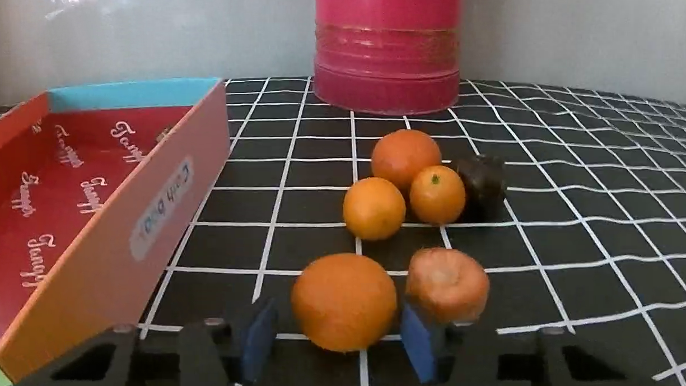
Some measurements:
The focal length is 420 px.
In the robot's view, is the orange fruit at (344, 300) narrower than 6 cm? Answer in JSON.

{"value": true}

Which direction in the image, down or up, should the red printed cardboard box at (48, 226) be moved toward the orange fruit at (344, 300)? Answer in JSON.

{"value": "down"}

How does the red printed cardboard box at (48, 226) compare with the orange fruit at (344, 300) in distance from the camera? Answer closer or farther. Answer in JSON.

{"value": "farther"}

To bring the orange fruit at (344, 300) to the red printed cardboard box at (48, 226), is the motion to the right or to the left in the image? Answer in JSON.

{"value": "left"}

